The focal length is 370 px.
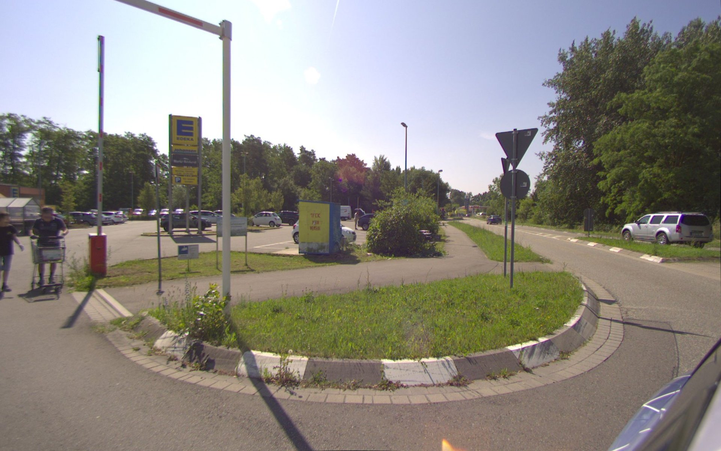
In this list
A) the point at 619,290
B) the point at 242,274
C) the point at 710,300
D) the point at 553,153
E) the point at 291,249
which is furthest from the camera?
the point at 553,153

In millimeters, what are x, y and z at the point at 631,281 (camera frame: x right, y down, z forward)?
(6816, 1443, 9227)

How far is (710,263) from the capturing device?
12.0 m

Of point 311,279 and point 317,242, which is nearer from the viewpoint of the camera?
point 311,279

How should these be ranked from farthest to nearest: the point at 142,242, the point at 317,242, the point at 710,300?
1. the point at 142,242
2. the point at 317,242
3. the point at 710,300

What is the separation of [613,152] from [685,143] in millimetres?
4286

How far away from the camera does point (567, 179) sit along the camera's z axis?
4226 cm

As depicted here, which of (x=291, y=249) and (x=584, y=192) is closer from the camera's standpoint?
(x=291, y=249)

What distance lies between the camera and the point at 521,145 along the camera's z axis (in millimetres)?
7455

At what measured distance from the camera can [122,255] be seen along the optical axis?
47.7 feet

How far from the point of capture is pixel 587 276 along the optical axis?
10168mm

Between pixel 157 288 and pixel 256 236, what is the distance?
698 inches

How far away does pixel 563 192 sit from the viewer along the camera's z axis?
144ft

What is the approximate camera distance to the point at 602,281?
30.8ft

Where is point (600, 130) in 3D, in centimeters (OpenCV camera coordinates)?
(2261, -802, 3441)

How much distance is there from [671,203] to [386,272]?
30.4 meters

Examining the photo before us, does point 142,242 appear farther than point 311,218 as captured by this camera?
Yes

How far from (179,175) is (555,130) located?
131ft

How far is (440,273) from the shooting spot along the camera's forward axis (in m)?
11.0

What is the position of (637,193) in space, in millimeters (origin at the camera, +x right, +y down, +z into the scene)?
(21509, -2034, 28409)

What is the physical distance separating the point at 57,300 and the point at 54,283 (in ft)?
3.42

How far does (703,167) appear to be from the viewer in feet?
85.8

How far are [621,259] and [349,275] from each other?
1043cm
